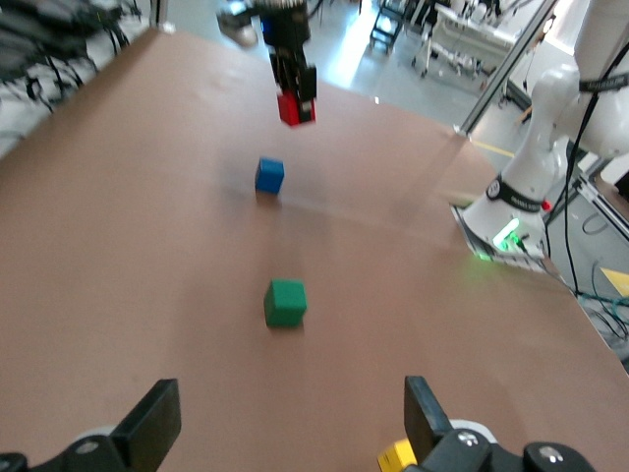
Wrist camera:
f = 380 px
Prompt: The blue cube at 270,176: how wide, in cm?
Response: 5.8 centimeters

Prompt: Please compare the red block and the green cube at 285,303 and say which is nearer to the camera.
Response: The green cube

Prompt: quick check: the yellow cube at 396,456 or the blue cube at 270,176 closer to cam?
Response: The yellow cube

